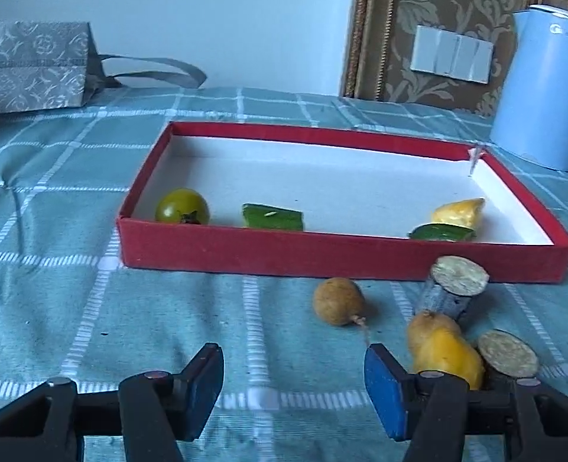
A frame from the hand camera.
| more distant of the point at (x=312, y=457) / the point at (x=401, y=112) | the point at (x=401, y=112) |
| depth at the point at (x=156, y=442) | 7.0 cm |
| Euclidean distance the point at (x=312, y=457) to the point at (x=527, y=225) | 27.9 cm |
| distance camera to the point at (x=396, y=36) | 74.1 cm |
